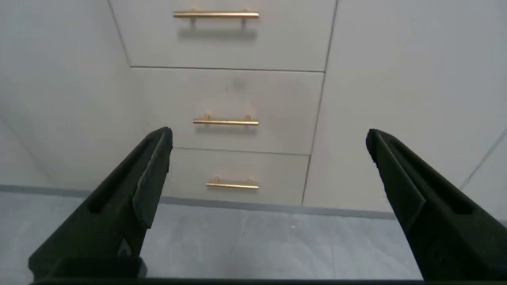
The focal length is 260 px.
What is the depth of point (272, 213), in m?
0.911
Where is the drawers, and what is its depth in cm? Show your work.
Pixel: (230, 99)
Endpoints: (146, 108), (316, 113)
Size in pixels = √((316 - 146)² + (113 - 108)²) = 170 px
Physical size ≈ 39.9 cm
Depth = focal length × physical size / size in pixels = 260 × 39.9 / 170 = 61.0 cm
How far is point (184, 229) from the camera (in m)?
0.879
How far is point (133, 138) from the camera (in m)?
0.702
